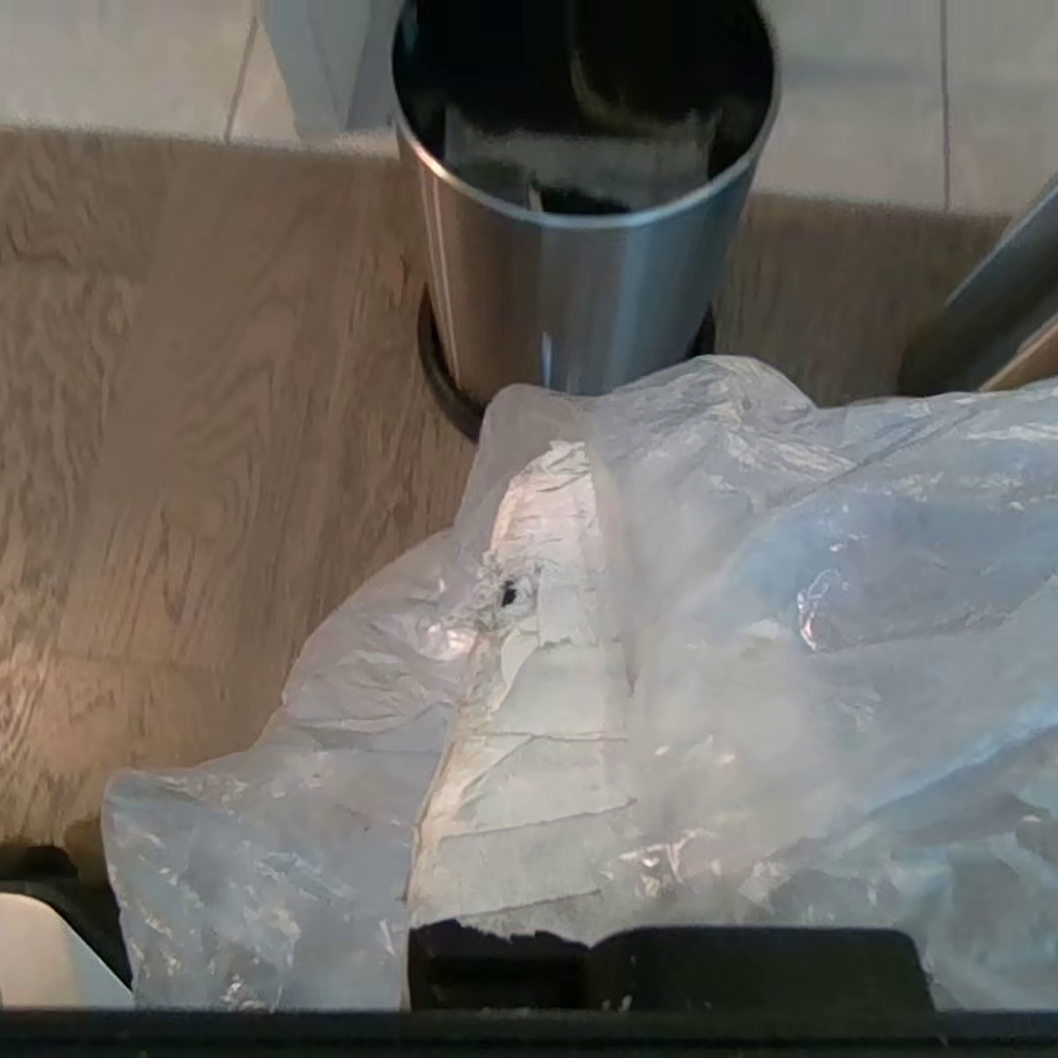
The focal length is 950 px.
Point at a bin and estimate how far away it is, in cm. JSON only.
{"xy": [587, 105], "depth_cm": 61.9}
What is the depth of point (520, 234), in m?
0.466
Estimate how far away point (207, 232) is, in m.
0.803
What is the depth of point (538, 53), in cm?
58.6
